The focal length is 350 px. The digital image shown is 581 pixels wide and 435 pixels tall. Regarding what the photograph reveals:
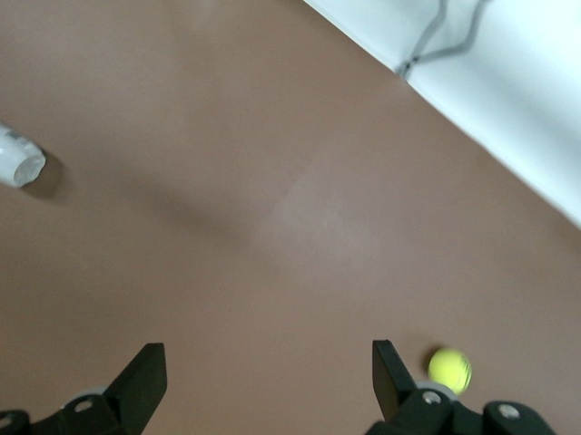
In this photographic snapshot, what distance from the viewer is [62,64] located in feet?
1.865

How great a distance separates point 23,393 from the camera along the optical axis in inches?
23.26

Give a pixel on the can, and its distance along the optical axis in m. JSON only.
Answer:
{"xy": [17, 161], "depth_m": 0.511}

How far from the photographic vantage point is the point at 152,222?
1.940 feet

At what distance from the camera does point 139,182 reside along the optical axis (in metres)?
0.587

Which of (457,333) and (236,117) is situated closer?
(236,117)

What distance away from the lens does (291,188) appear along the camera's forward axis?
0.603 m

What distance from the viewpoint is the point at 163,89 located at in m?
0.581

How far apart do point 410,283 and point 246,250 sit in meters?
0.297

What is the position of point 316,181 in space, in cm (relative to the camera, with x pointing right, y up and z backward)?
(4.1, 6.4, -60.5)

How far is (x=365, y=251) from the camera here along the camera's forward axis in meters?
0.617

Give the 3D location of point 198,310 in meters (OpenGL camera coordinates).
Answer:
(-0.162, -0.158, -0.604)

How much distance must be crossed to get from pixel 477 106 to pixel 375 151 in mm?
180

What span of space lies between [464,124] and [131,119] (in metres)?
0.571

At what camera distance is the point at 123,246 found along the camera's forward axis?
59.0 cm

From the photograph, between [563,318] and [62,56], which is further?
[563,318]

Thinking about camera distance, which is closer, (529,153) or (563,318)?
(529,153)

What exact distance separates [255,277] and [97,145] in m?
0.344
